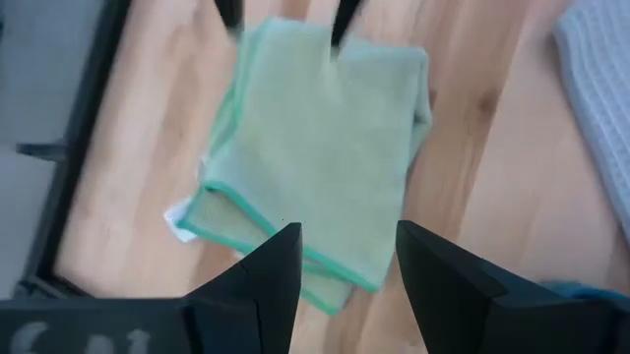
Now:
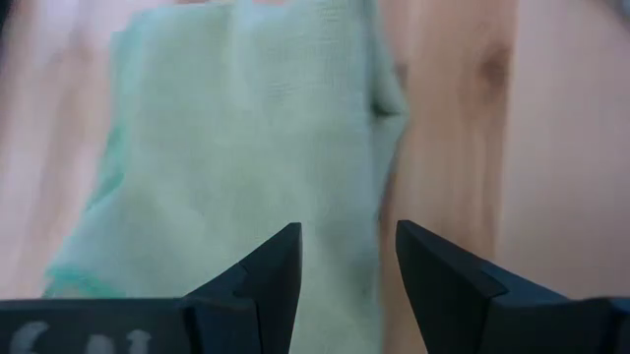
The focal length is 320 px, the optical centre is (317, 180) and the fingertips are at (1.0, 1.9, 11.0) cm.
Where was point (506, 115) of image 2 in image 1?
[488, 134]
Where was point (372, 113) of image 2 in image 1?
[410, 121]
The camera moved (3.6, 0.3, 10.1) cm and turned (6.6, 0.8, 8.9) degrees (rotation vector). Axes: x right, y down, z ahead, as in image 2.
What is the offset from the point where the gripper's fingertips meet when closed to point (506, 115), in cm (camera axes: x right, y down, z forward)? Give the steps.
In image 1: (488, 134)
Lens distortion: small
Corrected for the turn = (488, 134) rotated by (-6.6, -0.8, -8.9) degrees = (474, 146)
Disparity in x = 474 - 506 = -32 px
Pixels from centre = 474 - 317 = 157 px
Depth = (focal length * move right - pixels from centre * move ahead) / disparity = (320 * 3.6 - 157 * 10.1) / (-32) = (1152 - 1585.7) / (-32) = -433.7 / (-32) = 13.6 cm
Right of the camera = (x - centre x) * depth / focal length = (506 - 317) * 13.6 / 320 = 8.0 cm
Down from the camera = (y - centre y) * depth / focal length = (115 - 180) * 13.6 / 320 = -2.8 cm
Offset = (right, down, depth) - fingertips = (8.0, -2.8, 13.6) - (1.0, 1.9, 11.0) = (7.0, -4.7, 2.6) cm
If I closed now, would that point be between the fingertips? no
